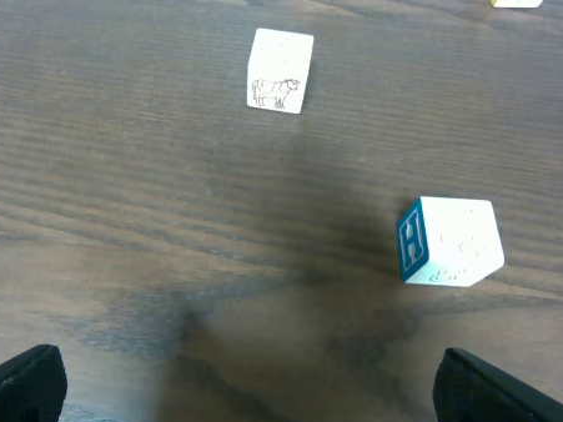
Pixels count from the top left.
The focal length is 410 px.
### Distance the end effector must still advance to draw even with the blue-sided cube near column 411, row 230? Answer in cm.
8.9 centimeters

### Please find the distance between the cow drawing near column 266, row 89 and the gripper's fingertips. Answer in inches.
6.3 inches

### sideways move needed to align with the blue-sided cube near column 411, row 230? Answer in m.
0.074 meters right

